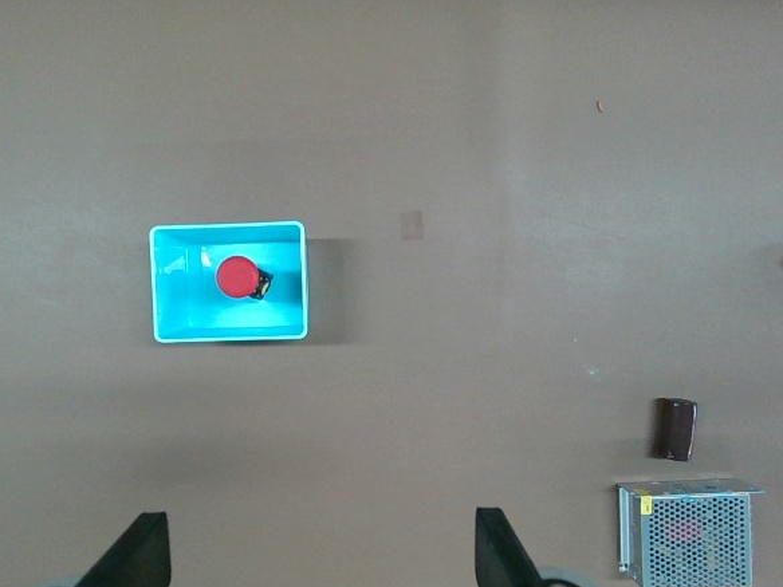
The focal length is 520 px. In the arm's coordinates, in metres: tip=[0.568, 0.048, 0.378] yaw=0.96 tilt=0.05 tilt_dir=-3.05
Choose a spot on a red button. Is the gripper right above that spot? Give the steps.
Red button: at (236, 272)
Where the gripper would land: (360, 365)
Gap right in the picture ≈ -0.109 m
Gap up in the picture ≈ 0.097 m
Picture right, in the arm's axes = (cos(yaw), sin(yaw)) = (cos(0.96), sin(0.96)) = (0.574, 0.819)
Picture up, in the arm's axes = (-sin(yaw), cos(yaw)) = (-0.819, 0.574)
Move = gap right * picture right + gap up * picture up = -0.109 * (0.574, 0.819) + 0.097 * (-0.819, 0.574) = (-0.142, -0.034) m
New position = tip + move = (0.568, 0.048) + (-0.142, -0.034) = (0.426, 0.014) m
Length of the move = sqrt((-0.142)^2 + (-0.034)^2) = 0.146 m
Lined up (within 0.02 m)? 0.146 >= 0.02, so no
